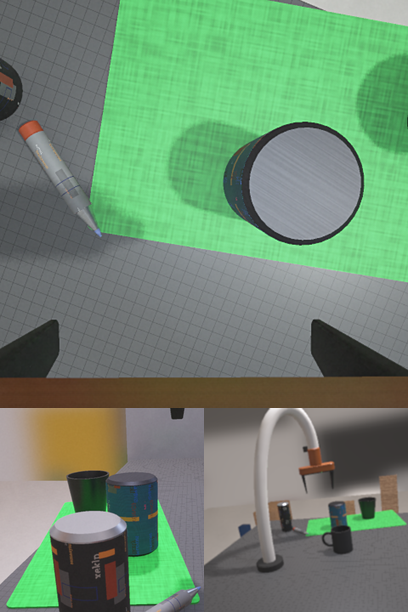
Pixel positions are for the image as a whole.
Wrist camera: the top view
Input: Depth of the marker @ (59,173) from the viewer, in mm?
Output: About 314 mm.
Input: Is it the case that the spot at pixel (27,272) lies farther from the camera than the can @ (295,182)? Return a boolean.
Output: True
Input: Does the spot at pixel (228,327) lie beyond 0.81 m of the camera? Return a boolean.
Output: False
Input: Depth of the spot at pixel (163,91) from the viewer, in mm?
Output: About 332 mm.
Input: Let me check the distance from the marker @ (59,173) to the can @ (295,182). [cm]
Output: About 19.1 cm.
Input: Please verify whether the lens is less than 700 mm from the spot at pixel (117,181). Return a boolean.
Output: True
